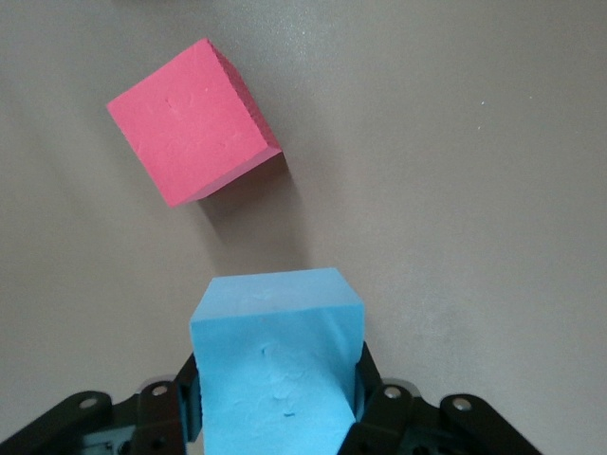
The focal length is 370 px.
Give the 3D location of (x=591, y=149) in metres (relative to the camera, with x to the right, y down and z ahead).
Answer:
(0.180, -0.052, 0.230)

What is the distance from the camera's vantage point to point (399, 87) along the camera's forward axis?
229 millimetres

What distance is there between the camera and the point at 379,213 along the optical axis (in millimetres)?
245

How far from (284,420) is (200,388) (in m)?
0.03

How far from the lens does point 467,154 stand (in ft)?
0.77

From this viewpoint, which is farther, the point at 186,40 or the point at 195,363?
the point at 186,40

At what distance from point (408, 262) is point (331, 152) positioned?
90 millimetres

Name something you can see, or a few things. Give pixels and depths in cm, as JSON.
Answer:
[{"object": "loose pink block", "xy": [190, 118], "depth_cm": 18.2}, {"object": "light blue block", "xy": [274, 352], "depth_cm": 12.9}]

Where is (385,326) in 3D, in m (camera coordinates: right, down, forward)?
(0.056, 0.067, 0.260)

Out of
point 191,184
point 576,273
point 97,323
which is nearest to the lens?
point 191,184

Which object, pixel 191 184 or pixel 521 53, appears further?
pixel 521 53

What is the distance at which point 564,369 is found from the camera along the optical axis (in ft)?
0.85

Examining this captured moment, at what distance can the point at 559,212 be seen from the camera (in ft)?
0.78

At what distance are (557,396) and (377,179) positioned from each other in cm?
20.5

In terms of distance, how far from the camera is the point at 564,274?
246mm

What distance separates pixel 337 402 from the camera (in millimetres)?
134

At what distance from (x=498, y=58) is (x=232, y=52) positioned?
16.4 centimetres

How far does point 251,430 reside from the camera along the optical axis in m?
0.13
